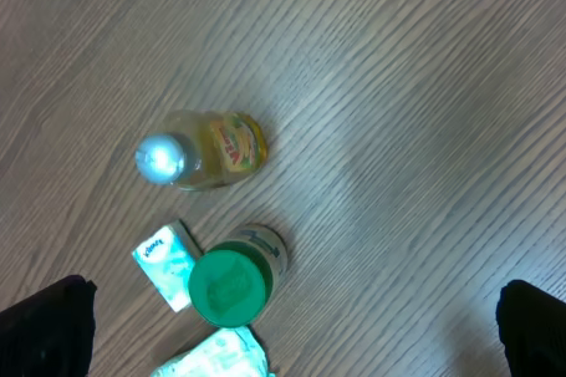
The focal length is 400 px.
Prompt: Forward gap along the gripper's axis between gripper tips and the jar lid at 225,281?
[A] 7.1 inches [B] 10.8 inches
Response: [A] 7.1 inches

